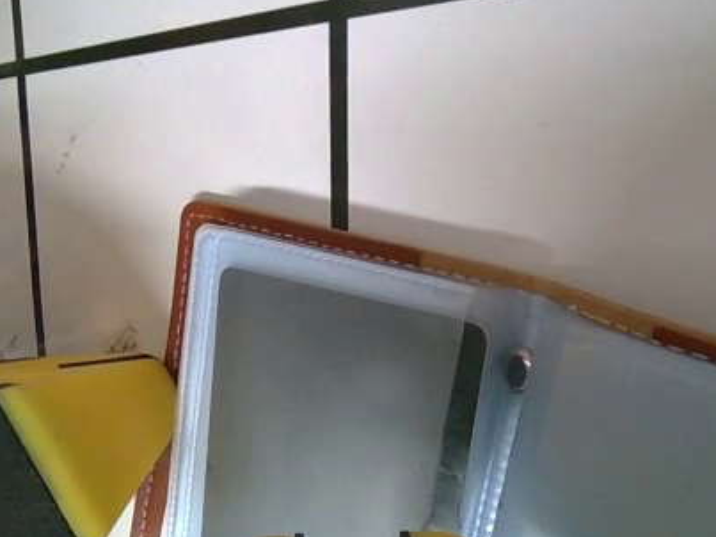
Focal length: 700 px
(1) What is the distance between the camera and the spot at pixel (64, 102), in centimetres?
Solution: 17.5 centimetres
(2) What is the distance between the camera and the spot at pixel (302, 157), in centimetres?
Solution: 13.8 centimetres
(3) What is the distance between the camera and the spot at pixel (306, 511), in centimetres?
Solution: 13.5 centimetres
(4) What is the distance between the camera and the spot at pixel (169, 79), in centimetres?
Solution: 15.5 centimetres
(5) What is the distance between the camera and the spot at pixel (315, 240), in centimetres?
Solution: 13.5 centimetres
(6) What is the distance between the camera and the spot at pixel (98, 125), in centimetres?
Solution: 16.9 centimetres
